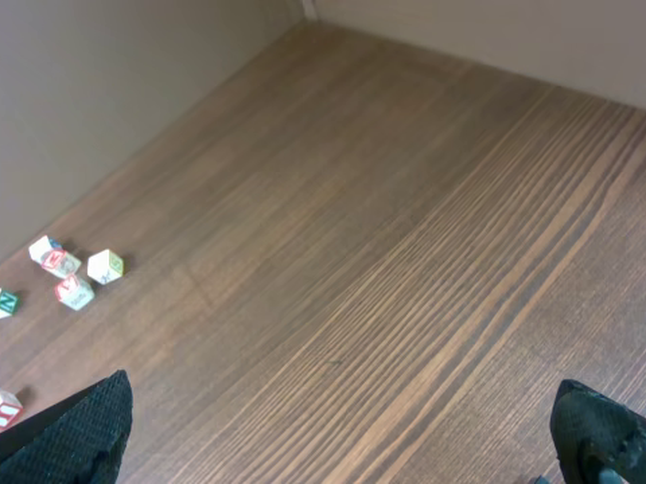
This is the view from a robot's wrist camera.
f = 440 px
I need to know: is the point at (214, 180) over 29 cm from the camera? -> yes
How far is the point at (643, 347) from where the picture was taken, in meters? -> around 0.345 m
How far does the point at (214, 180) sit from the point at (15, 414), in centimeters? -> around 37.4 cm
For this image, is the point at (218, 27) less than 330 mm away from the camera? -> no
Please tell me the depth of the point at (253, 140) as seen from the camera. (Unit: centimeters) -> around 66.9 cm
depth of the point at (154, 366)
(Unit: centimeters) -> around 49.4 cm
